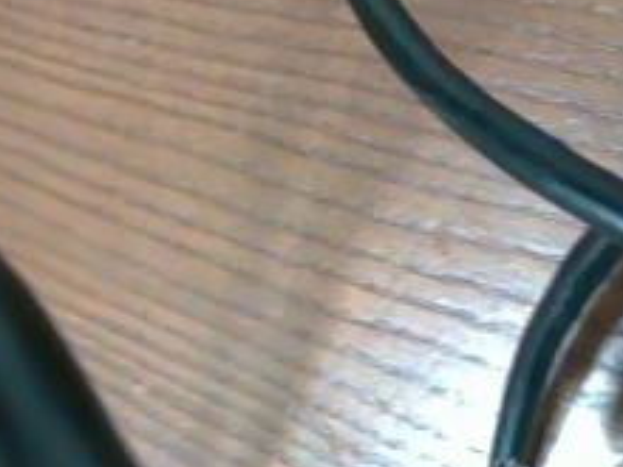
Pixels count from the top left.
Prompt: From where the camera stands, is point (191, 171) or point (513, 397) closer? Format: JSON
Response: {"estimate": "point (513, 397)"}

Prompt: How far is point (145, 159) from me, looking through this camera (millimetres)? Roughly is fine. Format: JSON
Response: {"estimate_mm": 158}

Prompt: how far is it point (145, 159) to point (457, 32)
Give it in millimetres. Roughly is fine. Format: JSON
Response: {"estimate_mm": 60}

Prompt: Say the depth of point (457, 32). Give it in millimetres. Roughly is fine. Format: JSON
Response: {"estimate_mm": 121}

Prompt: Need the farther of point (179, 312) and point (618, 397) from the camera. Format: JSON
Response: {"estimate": "point (179, 312)"}

